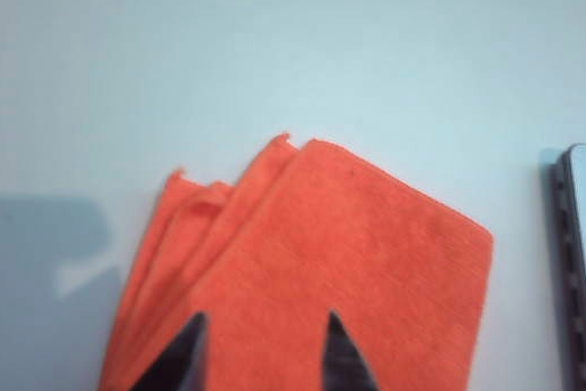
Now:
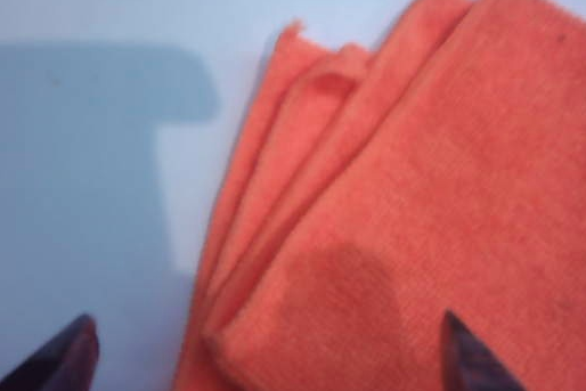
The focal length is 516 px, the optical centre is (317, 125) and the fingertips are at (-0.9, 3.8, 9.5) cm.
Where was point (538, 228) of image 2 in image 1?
[336, 299]
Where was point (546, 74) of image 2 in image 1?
[342, 196]
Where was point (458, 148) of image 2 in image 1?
[285, 248]
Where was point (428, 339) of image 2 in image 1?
[262, 382]
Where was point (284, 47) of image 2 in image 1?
[172, 185]
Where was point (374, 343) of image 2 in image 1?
[226, 387]
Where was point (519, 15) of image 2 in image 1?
[325, 159]
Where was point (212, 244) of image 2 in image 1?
[118, 327]
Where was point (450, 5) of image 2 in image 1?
[283, 153]
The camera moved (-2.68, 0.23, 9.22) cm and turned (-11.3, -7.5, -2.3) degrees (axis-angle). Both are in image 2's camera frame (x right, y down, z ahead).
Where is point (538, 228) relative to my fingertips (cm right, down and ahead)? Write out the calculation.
Same point in image 1: (336, 299)
Lens distortion: small
Without the rotation = (336, 299) rotated by (11.3, 7.5, 2.3) degrees = (397, 195)
Disparity in x = 397 - 538 = -141 px
Pixels from centre = 397 - 317 = 80 px
Depth = (focal length * move right - pixels from centre * move ahead) / disparity = (516 * (-2.68) - 80 * 9.22) / (-141) = (-1382.88 - 737.6) / (-141) = -2120.48 / (-141) = 15.0 cm
Right of the camera = (x - centre x) * depth / focal length = (538 - 317) * 15.0 / 516 = 6.4 cm
Down from the camera = (y - centre y) * depth / focal length = (228 - 125) * 15.0 / 516 = 3.0 cm
Offset = (right, down, depth) - fingertips = (6.4, 3.0, 15.0) - (-0.9, 3.8, 9.5) = (7.3, -0.8, 5.5) cm
Is that point where the fingertips would close? no
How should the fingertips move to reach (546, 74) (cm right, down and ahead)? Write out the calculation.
Same point in image 1: (342, 196)
Lens distortion: small
Without the rotation = (342, 196) rotated by (11.3, 7.5, 2.3) degrees = (409, 96)
Disparity in x = 409 - 546 = -137 px
Pixels from centre = 409 - 317 = 92 px
Depth = (focal length * move right - pixels from centre * move ahead) / disparity = (516 * (-2.68) - 92 * 9.22) / (-137) = (-1382.88 - 848.24) / (-137) = -2231.12 / (-137) = 16.3 cm
Right of the camera = (x - centre x) * depth / focal length = (546 - 317) * 16.3 / 516 = 7.2 cm
Down from the camera = (y - centre y) * depth / focal length = (74 - 125) * 16.3 / 516 = -1.6 cm
Offset = (right, down, depth) - fingertips = (7.2, -1.6, 16.3) - (-0.9, 3.8, 9.5) = (8.1, -5.4, 6.8) cm
Is that point where the fingertips would close? no
